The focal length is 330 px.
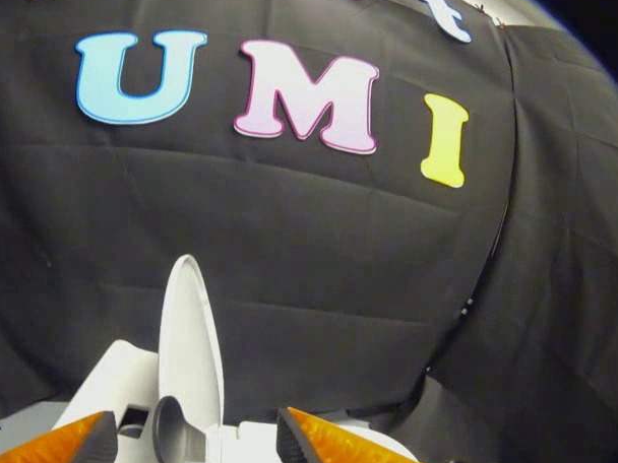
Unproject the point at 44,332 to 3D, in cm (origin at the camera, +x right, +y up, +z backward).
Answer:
(-82.6, -36.0, -73.9)

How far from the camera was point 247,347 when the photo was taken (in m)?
0.917

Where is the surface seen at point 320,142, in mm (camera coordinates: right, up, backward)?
(43, 260, -819)

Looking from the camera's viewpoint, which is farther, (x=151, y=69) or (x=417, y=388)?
(x=417, y=388)

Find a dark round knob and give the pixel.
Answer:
[170,433]

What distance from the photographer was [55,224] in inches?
26.89

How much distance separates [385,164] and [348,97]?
22.6 cm

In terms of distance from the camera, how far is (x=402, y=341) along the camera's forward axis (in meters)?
1.056

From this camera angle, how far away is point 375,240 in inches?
36.11

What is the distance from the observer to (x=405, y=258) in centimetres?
95.7

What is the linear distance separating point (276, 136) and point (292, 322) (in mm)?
591

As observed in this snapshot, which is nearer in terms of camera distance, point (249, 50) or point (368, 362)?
point (249, 50)

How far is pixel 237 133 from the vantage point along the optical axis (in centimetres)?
76.3

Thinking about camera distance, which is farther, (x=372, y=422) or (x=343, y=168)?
(x=372, y=422)

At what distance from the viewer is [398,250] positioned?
945mm

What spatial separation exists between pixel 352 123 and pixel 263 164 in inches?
10.88

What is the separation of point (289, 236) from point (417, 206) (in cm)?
39.6

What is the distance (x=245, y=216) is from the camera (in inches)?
32.06
